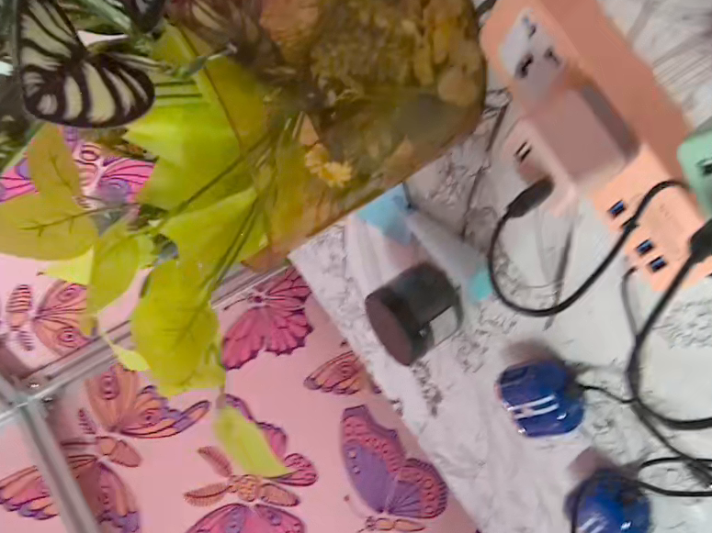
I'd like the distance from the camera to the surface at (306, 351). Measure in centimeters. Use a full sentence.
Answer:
The estimated depth of the surface at (306, 351) from the camera is 95.0 centimetres.
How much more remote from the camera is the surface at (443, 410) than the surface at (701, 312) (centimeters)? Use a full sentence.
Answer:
The depth of the surface at (443, 410) minus the depth of the surface at (701, 312) comes out to 36.9 centimetres.
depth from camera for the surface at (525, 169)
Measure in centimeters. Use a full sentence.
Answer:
The depth of the surface at (525, 169) is 27.0 centimetres.
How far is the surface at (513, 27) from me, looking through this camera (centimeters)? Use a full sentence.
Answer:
By my estimate, the surface at (513, 27) is 30.3 centimetres from the camera.
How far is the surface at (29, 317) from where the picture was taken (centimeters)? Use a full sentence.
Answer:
The distance between the lens and the surface at (29, 317) is 78.3 centimetres.
